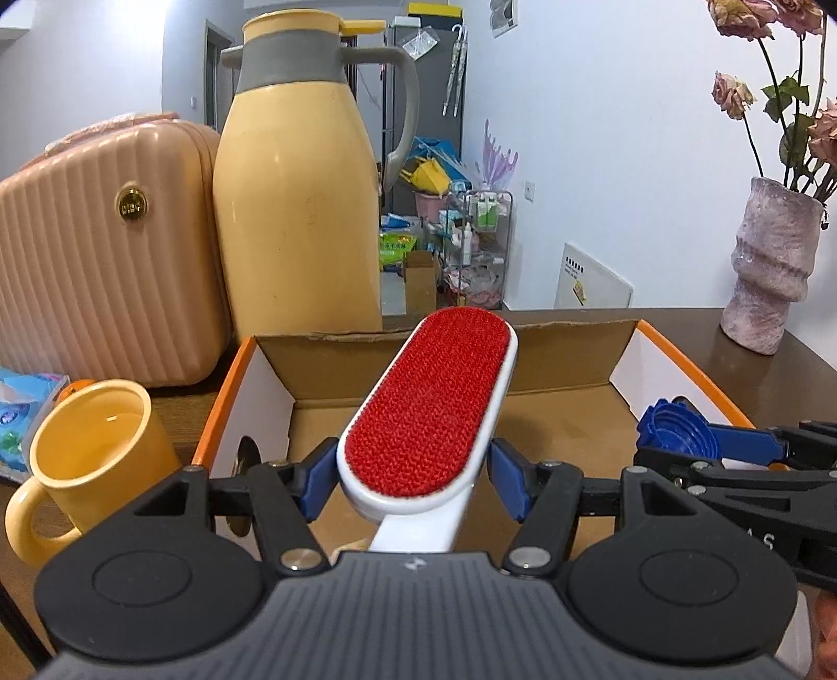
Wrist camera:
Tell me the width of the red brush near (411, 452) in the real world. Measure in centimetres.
5.0 centimetres.
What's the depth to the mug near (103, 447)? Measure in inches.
7.9 inches.
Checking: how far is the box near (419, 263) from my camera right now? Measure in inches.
81.9 inches.
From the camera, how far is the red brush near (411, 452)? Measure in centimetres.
13.1 centimetres.
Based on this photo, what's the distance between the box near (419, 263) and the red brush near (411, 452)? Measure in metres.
2.012 metres.
